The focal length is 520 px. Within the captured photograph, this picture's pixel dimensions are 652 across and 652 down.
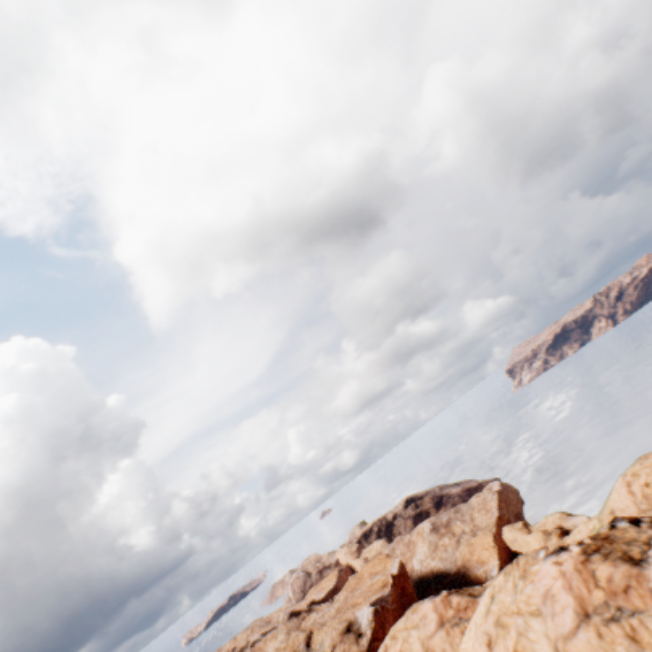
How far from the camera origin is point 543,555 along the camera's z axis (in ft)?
81.8

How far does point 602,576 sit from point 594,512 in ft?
175

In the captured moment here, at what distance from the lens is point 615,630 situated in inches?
794

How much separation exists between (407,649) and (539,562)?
1569cm

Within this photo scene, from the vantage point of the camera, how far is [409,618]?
37.2 metres

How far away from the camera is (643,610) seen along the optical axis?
2011 centimetres

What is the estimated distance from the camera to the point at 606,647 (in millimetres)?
20002

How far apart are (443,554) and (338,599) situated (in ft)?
61.4

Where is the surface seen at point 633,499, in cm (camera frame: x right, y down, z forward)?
(2616, 1514, 4336)

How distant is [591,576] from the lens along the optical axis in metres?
21.9

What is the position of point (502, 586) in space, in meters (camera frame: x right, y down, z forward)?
(9.07, 13.58, 25.46)

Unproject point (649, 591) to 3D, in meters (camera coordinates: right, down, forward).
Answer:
(13.24, 11.03, 20.45)

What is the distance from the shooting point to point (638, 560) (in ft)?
71.3

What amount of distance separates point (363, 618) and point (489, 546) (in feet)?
80.3

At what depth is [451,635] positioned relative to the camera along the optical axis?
110 ft

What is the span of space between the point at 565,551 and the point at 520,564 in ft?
8.53

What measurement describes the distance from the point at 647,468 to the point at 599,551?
2665 centimetres

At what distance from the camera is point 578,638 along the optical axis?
20772 millimetres
